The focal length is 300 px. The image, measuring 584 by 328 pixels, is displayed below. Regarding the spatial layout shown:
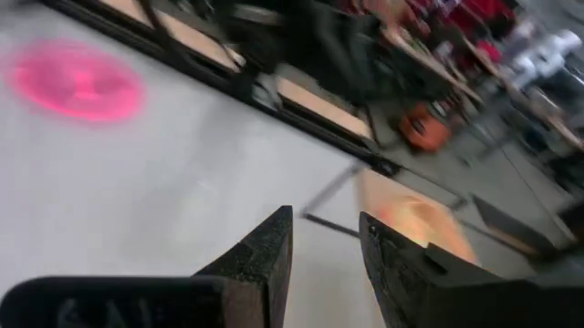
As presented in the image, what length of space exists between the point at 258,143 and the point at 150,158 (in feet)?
0.649

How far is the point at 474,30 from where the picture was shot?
3.509m

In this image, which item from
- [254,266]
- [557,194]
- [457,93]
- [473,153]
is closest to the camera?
[254,266]

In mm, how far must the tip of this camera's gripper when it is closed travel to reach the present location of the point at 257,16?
195

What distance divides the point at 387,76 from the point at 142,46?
2.614m

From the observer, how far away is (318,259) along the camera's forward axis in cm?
46.1

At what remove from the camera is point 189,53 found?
562mm

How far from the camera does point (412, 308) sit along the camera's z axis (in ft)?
0.215

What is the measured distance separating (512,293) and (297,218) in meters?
0.456

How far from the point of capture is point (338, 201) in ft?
1.874

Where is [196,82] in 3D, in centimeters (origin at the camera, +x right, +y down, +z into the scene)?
(-18.3, -15.7, 56.0)

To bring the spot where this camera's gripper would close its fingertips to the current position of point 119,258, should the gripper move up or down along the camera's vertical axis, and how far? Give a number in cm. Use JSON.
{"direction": "down", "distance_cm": 8.1}

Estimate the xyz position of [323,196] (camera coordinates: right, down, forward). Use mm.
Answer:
(57, 58, 558)

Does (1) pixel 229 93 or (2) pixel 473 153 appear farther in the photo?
(2) pixel 473 153

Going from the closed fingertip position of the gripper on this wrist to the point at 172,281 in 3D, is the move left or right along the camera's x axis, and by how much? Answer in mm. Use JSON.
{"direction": "left", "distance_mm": 25}

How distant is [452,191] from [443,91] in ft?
3.647

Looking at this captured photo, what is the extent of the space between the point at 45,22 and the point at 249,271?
0.579m

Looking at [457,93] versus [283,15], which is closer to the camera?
[283,15]

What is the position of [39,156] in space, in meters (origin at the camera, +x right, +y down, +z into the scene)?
(-0.285, -0.010, 0.330)

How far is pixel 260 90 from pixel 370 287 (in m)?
0.422

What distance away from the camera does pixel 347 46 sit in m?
0.255

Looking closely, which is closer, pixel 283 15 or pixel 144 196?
pixel 283 15

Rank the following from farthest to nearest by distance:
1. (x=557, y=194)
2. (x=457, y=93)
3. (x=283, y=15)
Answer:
1. (x=557, y=194)
2. (x=457, y=93)
3. (x=283, y=15)

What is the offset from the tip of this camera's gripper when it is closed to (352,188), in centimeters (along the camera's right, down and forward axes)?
(11.5, 2.9, 51.5)

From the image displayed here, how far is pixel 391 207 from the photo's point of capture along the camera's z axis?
1.267 feet

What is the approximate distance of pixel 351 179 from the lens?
646 mm

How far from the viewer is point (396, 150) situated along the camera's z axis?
108.79 inches
